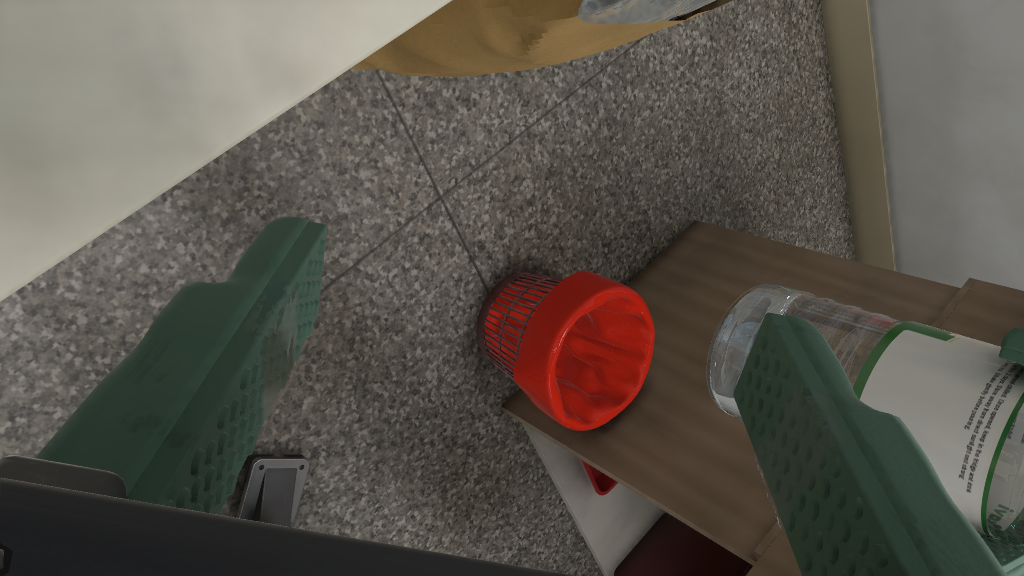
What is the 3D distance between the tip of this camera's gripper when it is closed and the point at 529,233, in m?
1.26

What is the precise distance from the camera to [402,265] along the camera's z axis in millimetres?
1260

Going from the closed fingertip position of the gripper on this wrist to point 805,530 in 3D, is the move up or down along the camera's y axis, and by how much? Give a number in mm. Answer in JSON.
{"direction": "down", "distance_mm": 32}

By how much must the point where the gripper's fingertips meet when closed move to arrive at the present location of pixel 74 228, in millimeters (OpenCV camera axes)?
(-107, -19, 31)

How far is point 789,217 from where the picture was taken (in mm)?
1936

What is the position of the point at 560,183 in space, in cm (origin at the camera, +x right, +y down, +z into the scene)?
(8.7, -18.8, 142.7)

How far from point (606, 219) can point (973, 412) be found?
4.224 ft

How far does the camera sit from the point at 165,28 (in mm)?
185

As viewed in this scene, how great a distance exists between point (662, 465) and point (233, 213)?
741 mm

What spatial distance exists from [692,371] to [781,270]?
0.932ft

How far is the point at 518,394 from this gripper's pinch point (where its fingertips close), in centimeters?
135.0

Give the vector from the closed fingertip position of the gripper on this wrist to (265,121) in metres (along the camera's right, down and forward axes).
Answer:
(-0.069, -0.048, 0.053)

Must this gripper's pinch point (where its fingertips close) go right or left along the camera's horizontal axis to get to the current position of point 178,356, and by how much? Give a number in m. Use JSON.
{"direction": "left", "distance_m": 0.048}

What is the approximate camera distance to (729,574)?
1.63 metres

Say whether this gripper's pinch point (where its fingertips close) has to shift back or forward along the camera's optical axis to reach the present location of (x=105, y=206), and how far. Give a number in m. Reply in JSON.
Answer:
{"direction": "forward", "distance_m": 0.034}

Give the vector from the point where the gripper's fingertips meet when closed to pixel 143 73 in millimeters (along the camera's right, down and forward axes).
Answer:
(-91, -55, 32)

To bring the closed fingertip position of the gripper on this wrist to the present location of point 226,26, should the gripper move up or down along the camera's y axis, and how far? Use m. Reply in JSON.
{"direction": "up", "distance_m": 0.068}

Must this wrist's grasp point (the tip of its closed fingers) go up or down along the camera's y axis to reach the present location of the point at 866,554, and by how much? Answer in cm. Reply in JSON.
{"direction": "down", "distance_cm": 3.0}

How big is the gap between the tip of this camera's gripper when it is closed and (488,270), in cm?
122.4

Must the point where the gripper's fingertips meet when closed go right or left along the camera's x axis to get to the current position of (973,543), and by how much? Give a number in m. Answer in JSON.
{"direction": "right", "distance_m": 0.053}
